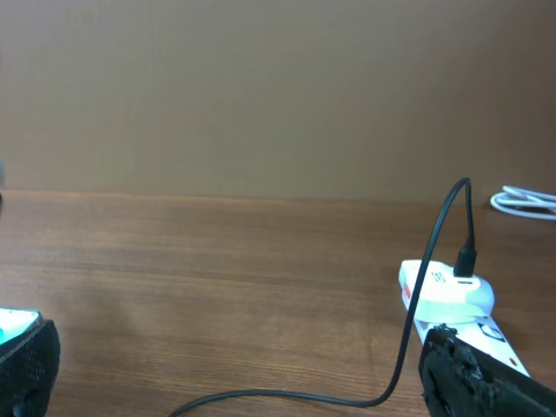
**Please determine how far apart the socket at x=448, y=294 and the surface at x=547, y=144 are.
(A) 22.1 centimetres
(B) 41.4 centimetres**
B

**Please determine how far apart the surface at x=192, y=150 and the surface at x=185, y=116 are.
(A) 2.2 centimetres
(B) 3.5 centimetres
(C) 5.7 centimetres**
C

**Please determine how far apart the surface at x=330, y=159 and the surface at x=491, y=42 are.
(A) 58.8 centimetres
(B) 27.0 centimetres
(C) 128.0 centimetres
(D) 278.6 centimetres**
B

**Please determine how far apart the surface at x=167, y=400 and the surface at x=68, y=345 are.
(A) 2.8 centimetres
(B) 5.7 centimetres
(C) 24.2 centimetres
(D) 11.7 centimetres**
D

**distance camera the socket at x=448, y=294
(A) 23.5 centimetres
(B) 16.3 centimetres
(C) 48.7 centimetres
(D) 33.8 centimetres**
D

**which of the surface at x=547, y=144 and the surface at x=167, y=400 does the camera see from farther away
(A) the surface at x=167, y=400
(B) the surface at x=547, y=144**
B

